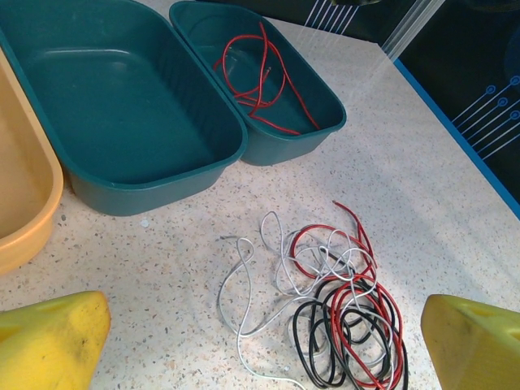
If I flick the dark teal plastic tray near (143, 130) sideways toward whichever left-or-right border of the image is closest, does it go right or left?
Left.

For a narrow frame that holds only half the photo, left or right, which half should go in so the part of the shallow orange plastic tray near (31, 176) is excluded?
Right.

